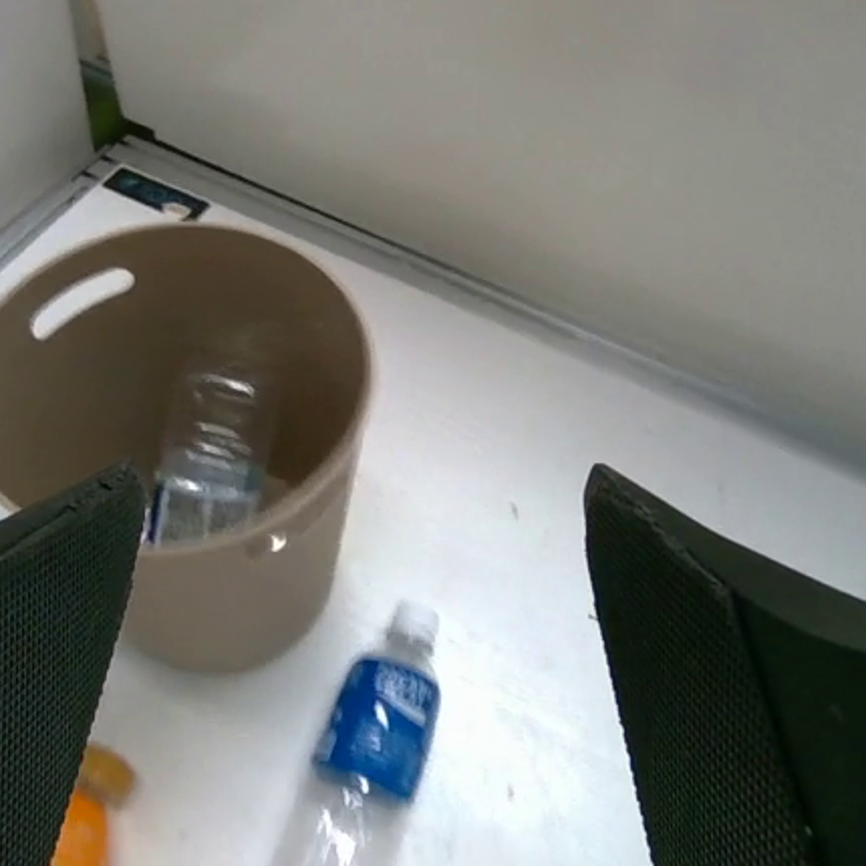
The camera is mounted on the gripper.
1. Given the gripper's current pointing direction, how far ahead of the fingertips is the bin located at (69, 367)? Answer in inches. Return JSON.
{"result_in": 8}
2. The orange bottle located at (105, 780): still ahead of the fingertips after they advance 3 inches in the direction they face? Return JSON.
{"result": false}
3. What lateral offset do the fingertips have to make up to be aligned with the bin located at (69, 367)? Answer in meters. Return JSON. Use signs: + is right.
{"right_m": -0.17}
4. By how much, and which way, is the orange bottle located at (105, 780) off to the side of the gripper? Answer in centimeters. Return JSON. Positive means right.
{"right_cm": -16}
